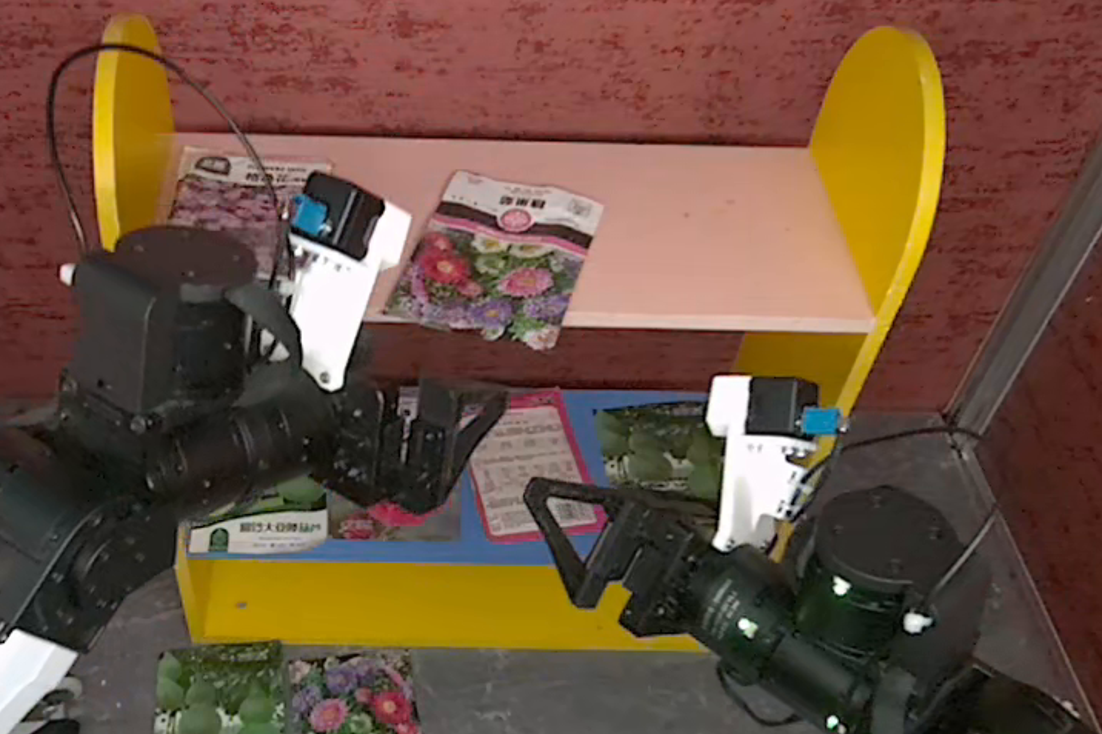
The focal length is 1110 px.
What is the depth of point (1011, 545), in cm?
119.4
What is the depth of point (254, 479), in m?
0.504
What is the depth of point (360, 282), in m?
0.516
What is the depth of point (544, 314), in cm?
72.1
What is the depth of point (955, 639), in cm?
47.0
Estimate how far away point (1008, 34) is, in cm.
93.6
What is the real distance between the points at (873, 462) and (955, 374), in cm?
14.7
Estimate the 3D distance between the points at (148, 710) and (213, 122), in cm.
52.4
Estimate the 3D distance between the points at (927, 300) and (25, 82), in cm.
90.9
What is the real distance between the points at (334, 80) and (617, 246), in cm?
33.7
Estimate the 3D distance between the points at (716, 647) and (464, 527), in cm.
40.4
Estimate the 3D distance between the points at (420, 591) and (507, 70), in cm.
45.0
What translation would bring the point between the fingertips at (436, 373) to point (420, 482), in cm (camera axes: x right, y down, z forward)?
-1.1, 6.3, -8.0
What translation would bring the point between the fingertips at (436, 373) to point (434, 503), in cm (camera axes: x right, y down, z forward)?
-0.4, 7.3, -7.3
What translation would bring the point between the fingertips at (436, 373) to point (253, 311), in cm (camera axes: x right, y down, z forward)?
-9.8, -2.9, -2.9
